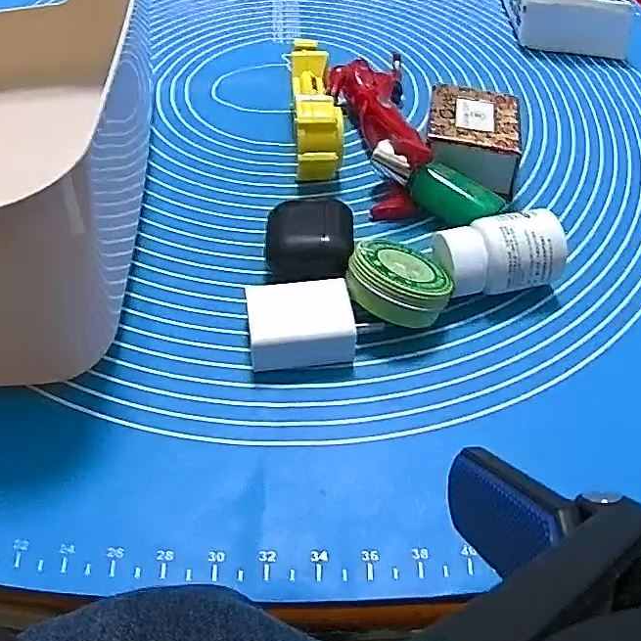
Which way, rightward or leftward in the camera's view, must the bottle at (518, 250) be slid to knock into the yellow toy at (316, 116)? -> leftward
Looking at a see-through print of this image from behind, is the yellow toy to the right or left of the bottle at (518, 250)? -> right
